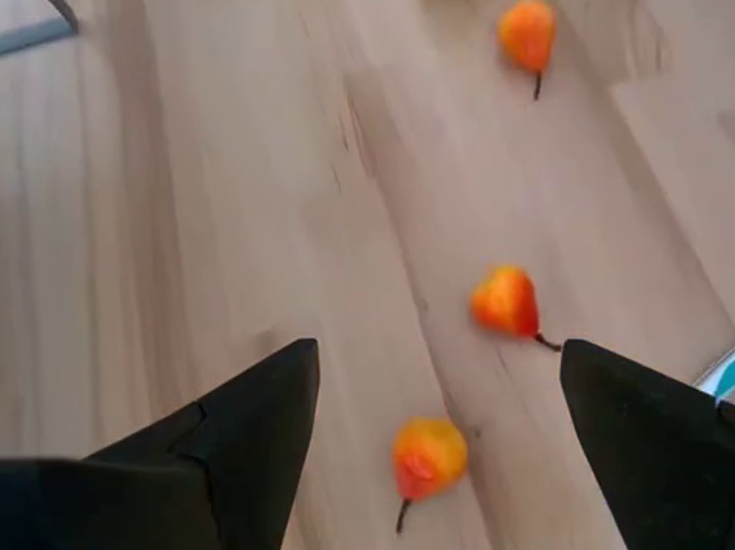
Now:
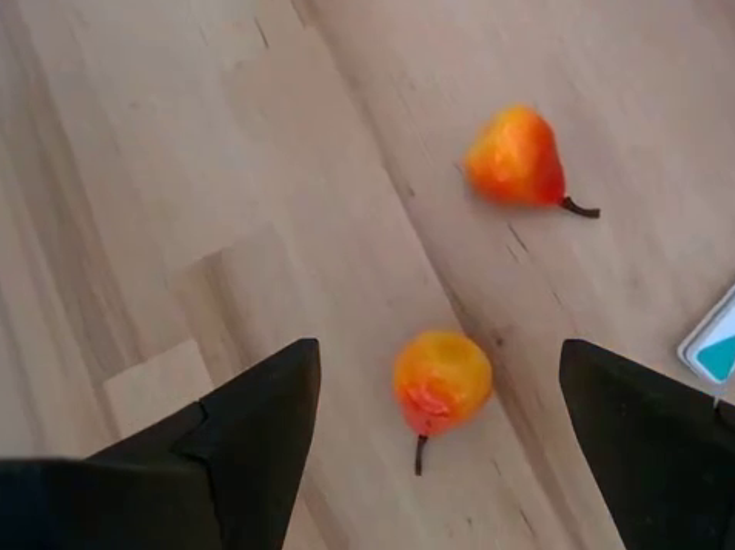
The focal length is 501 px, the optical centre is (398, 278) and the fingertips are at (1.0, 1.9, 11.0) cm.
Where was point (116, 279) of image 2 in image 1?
[189, 338]
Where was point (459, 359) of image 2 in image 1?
[447, 438]
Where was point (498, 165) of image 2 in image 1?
[492, 302]
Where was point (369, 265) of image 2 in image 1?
[387, 358]
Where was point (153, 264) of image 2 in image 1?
[220, 330]
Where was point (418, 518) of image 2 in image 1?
out of view
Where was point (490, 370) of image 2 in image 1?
[467, 454]
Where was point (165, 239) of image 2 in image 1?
[233, 313]
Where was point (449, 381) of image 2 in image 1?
[436, 454]
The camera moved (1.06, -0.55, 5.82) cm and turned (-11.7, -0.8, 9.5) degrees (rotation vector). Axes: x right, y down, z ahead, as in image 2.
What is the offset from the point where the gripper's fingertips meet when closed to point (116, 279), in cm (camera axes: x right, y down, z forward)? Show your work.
Match in image 1: (189, 338)
Lens distortion: small
With the camera's turn undone = (189, 338) rotated by (11.7, 0.8, -9.5) degrees = (203, 268)
Shift in x = 203 - 116 = 87 px
Pixels from centre = 203 - 398 = -195 px
Depth = (focal length * move right - pixels from centre * move ahead) / shift = (501 * 1.06 - (-195) * 5.82) / 87 = (531.06 - (-1134.9)) / 87 = 1665.96 / 87 = 19.1 cm
Right of the camera: about -10.9 cm
Down from the camera: about 0.0 cm
From the fingertips = (right, down, depth) - fingertips = (-10.9, 0.0, 19.1) - (1.0, 1.9, 11.0) = (-11.9, -1.9, 8.1) cm
Between the fingers? no
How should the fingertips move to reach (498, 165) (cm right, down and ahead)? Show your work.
Match in image 1: (492, 302)
Lens distortion: small
With the camera's turn undone = (492, 302) rotated by (11.7, 0.8, -9.5) degrees = (495, 183)
Shift in y = 183 - 165 = 18 px
Pixels from centre = 183 - 278 = -95 px
Depth = (focal length * move down - pixels from centre * move ahead) / shift = (501 * (-0.55) - (-95) * 5.82) / 18 = (-275.55 - (-552.9)) / 18 = 277.35 / 18 = 15.4 cm
Right of the camera = (x - centre x) * depth / focal length = (498 - 398) * 15.4 / 501 = 3.1 cm
Down from the camera = (y - centre y) * depth / focal length = (165 - 278) * 15.4 / 501 = -3.5 cm
From the fingertips = (right, down, depth) - fingertips = (3.1, -3.5, 15.4) - (1.0, 1.9, 11.0) = (2.1, -5.4, 4.4) cm
Between the fingers? no
